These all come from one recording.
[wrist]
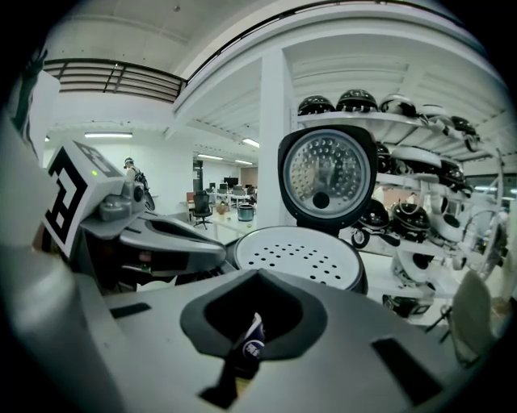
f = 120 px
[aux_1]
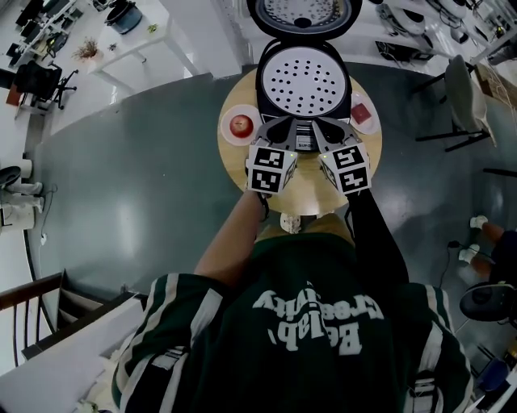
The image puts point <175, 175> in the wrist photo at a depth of 133 in.
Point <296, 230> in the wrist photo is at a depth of 11 in.
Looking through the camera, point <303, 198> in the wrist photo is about 13 in away.
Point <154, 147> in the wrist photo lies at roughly 105 in from the camera.
